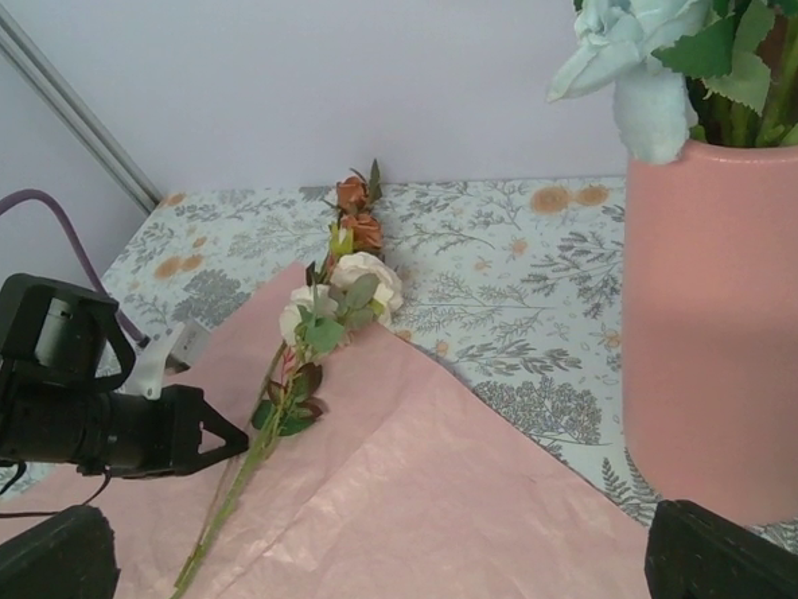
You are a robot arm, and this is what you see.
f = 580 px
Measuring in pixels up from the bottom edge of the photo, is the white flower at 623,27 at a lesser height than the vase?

no

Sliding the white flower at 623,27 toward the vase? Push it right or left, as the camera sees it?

right

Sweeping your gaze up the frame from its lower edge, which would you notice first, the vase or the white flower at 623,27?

the vase

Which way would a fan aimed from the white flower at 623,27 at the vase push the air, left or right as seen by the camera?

right

